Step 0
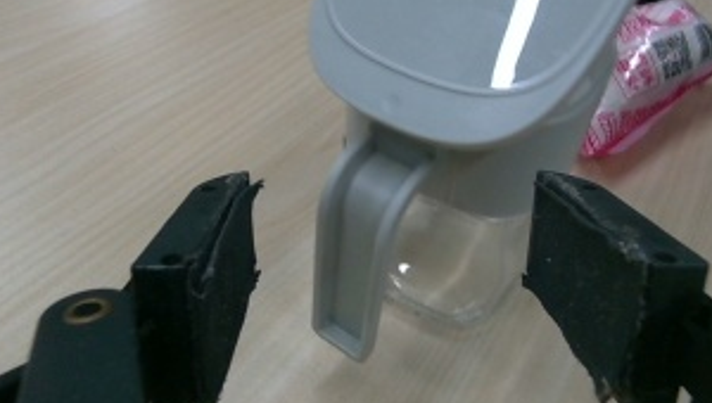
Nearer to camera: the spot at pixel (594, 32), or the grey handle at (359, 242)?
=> The spot at pixel (594, 32), I think.
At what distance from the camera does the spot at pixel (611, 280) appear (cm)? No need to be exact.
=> It's about 8 cm away.
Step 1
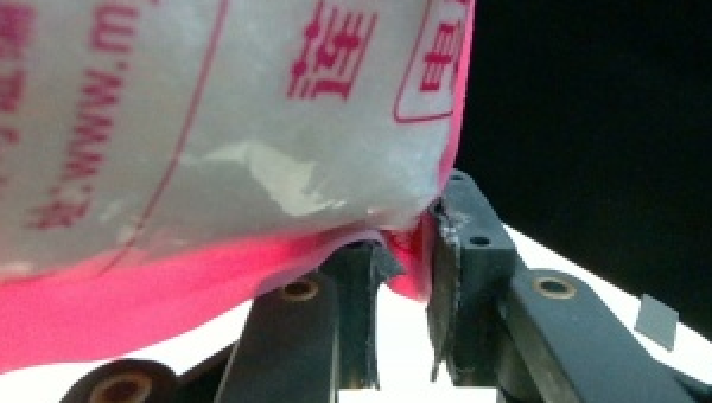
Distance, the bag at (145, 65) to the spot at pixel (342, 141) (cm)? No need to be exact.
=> I'd say 3 cm.
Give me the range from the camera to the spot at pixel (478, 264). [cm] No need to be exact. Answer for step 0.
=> Depth: 23 cm.
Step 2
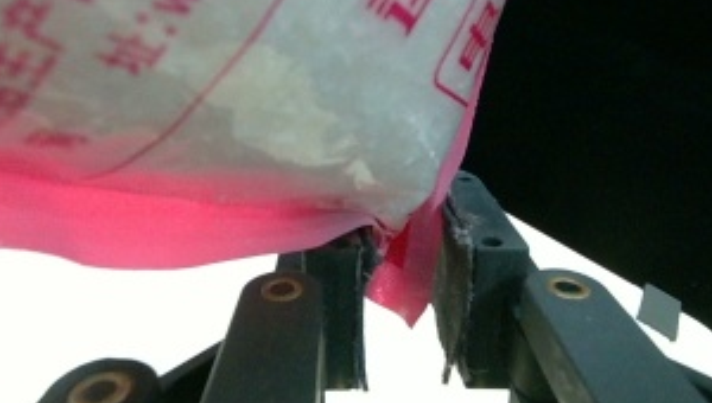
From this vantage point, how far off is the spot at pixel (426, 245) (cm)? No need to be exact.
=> It's roughly 9 cm from the lens.
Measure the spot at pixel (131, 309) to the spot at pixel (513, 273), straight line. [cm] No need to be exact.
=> Around 15 cm.
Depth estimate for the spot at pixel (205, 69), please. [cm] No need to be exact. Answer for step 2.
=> I'd say 5 cm.
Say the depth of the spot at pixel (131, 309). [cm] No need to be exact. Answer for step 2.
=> The spot at pixel (131, 309) sits about 18 cm away.
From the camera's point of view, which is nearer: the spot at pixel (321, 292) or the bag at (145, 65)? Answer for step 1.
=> The bag at (145, 65) is nearer.
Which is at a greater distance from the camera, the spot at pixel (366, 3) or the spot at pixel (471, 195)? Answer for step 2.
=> Probably the spot at pixel (471, 195).
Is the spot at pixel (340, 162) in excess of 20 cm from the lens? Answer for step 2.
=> No
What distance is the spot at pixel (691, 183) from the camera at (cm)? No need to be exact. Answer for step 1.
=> The depth is 28 cm.
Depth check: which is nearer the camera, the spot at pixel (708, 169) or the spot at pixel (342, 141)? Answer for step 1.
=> Should be the spot at pixel (342, 141).
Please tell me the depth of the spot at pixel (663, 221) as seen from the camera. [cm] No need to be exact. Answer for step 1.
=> Roughly 29 cm from the viewpoint.
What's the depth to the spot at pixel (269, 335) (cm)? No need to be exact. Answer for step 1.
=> It's roughly 6 cm from the lens.
